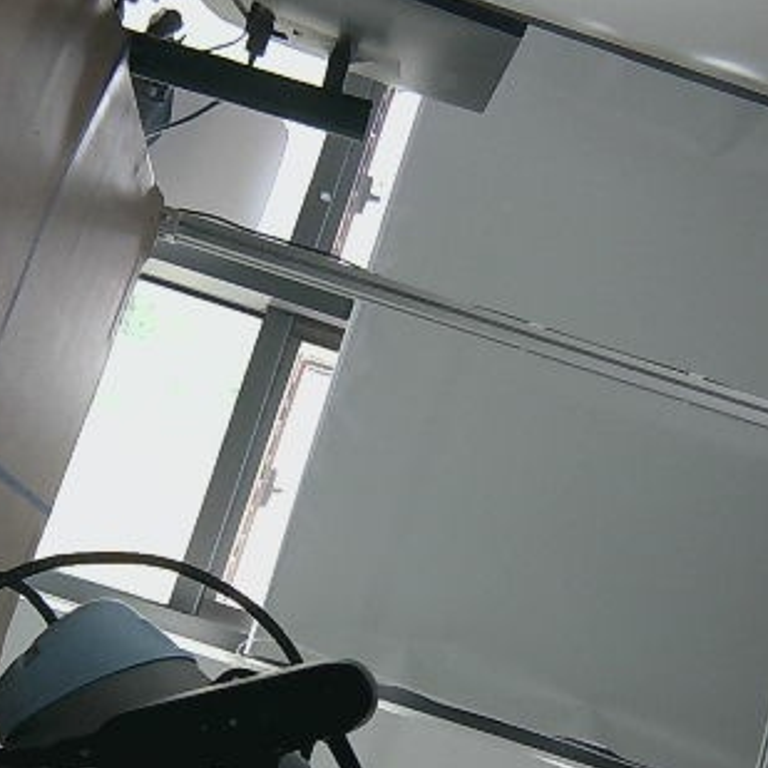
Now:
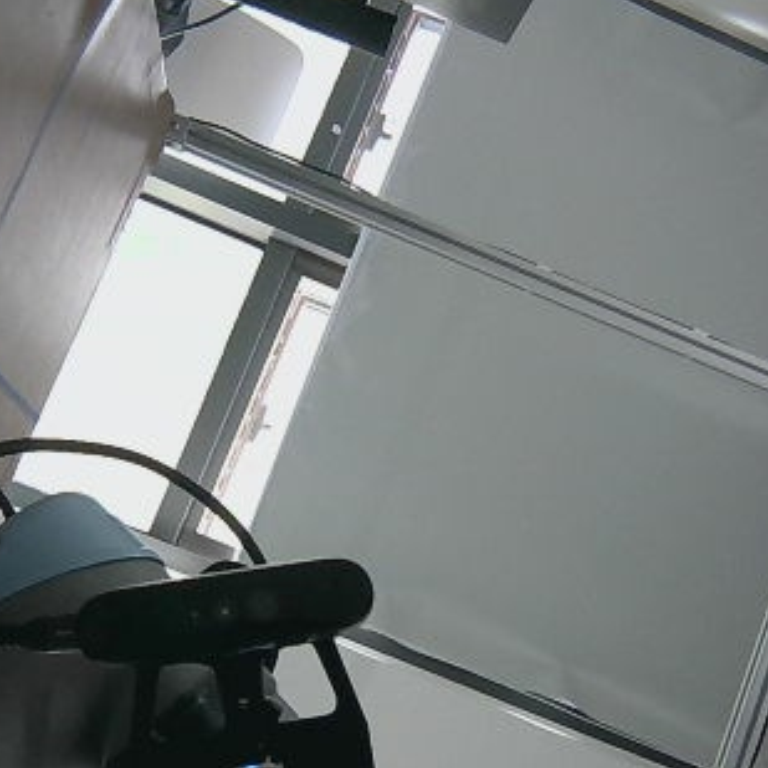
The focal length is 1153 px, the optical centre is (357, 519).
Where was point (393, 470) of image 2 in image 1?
[406, 526]
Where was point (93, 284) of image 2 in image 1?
[95, 376]
